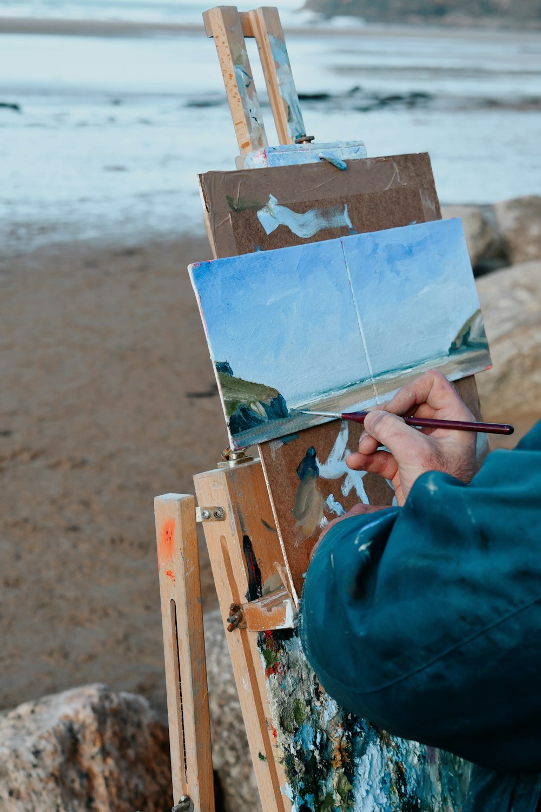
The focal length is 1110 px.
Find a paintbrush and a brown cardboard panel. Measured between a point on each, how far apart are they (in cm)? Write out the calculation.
Paintbrush: pixel (422, 421), depth ≈ 100.7 cm
Brown cardboard panel: pixel (245, 235), depth ≈ 108.2 cm
Offset across the image ≈ 24.3 cm
Depth offset = 108.2 - 100.7 = 7.5 cm
Total distance = sqrt(offset across the image^2 + depth offset^2) = sqrt(24.3^2 + 7.5^2) = 25.4 cm
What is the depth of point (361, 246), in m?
1.16
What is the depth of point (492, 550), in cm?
77.4
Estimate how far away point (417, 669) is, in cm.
79.7
